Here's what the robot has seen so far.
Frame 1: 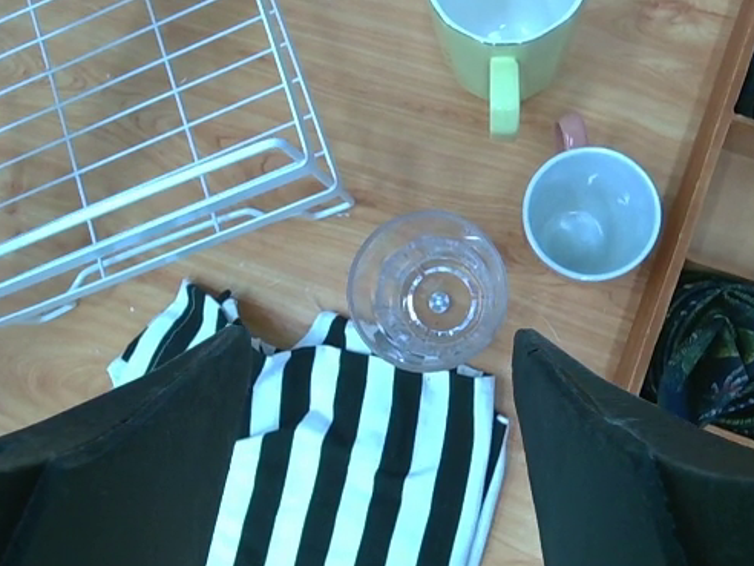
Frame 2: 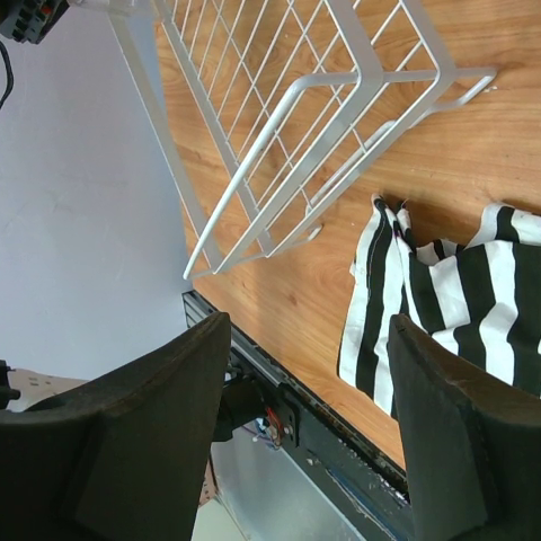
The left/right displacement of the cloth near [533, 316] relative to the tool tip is 130 mm right.
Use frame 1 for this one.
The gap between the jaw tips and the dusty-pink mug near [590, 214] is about 263 mm.
